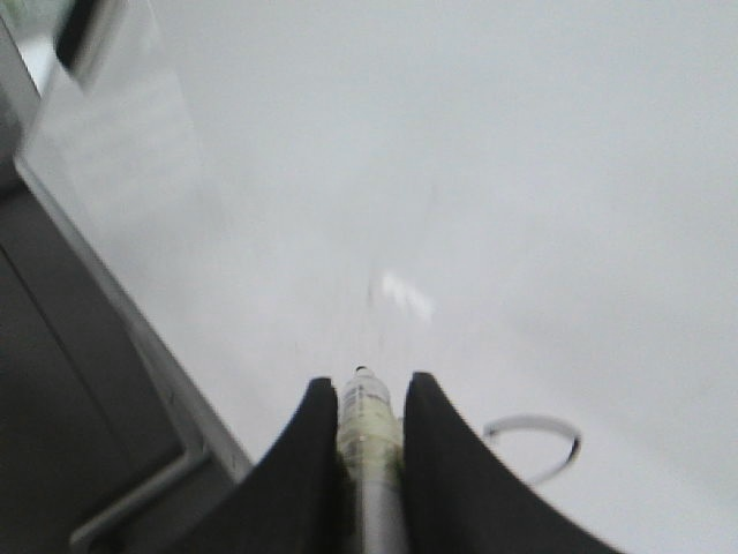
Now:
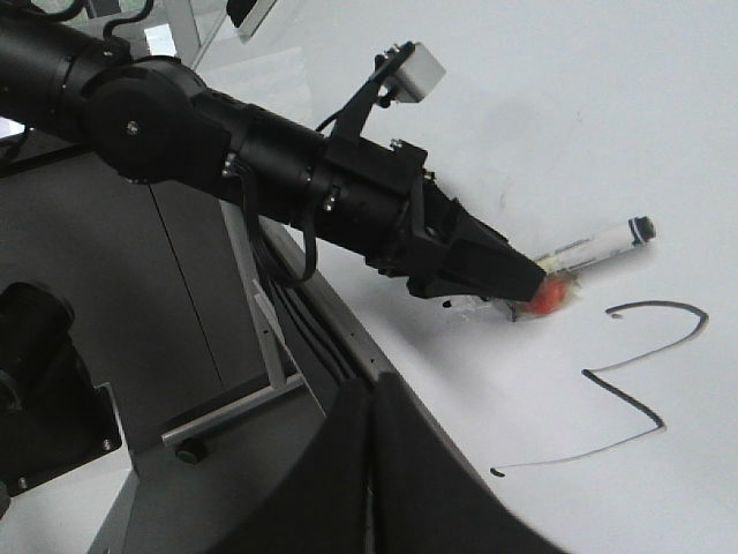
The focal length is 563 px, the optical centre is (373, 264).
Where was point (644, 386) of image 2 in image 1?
hidden
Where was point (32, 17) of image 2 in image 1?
moved
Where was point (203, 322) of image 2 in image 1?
[95, 408]
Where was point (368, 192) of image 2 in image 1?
moved
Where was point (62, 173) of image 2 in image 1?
out of view
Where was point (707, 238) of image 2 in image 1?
[567, 352]
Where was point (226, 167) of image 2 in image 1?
moved
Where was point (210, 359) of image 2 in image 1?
[110, 444]
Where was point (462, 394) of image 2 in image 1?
hidden
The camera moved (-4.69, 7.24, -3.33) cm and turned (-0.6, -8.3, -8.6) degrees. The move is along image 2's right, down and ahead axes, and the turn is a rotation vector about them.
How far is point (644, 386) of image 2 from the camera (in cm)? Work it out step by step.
Match in image 1: hidden, so can't triangulate
Depth by eye ≈ 30.3 cm
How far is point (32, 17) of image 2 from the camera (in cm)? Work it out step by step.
Match in image 1: it moved, so can't triangulate
Depth by eye ≈ 27.0 cm
